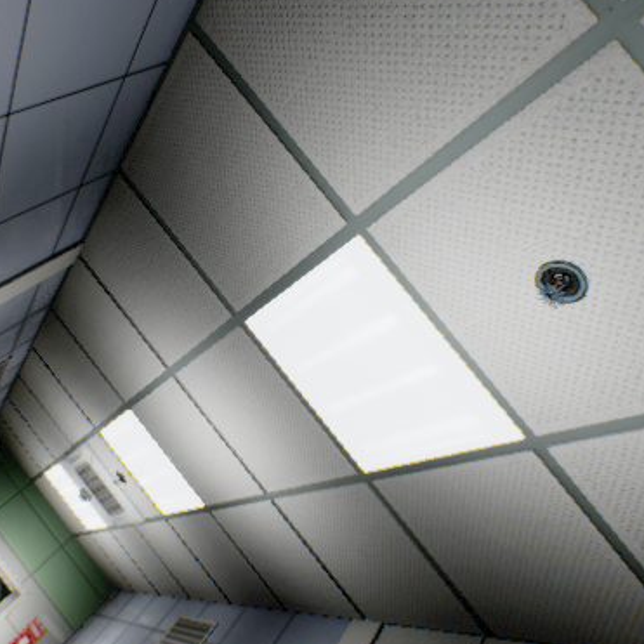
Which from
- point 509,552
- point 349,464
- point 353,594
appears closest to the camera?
point 509,552

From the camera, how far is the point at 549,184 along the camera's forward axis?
5.13 ft

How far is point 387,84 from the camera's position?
164 centimetres

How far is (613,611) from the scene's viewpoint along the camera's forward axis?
240 centimetres

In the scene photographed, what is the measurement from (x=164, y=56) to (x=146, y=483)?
3975mm

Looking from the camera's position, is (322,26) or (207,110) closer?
(322,26)

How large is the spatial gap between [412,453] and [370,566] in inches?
44.3

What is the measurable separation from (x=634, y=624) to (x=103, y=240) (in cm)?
304

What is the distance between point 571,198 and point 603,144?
167 millimetres

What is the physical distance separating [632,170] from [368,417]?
60.6 inches

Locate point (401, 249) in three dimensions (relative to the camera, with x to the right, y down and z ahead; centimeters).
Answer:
(27, -27, 197)

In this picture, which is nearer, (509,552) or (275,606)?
(509,552)

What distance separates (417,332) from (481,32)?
1082 millimetres

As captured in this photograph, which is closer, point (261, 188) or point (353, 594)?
point (261, 188)

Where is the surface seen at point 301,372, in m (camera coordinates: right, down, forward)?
(-0.11, 0.23, 2.73)

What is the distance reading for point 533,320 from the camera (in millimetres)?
1842

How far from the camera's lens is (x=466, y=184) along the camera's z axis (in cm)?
170

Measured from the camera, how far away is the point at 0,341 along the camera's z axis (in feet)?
13.5

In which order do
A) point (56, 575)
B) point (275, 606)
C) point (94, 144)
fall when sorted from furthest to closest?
point (56, 575) > point (275, 606) > point (94, 144)

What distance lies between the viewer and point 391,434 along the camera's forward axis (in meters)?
2.59

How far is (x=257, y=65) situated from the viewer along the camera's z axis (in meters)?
1.86

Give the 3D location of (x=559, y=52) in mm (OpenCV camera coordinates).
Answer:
(587, -675, 1368)

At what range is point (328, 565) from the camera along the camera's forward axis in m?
3.68
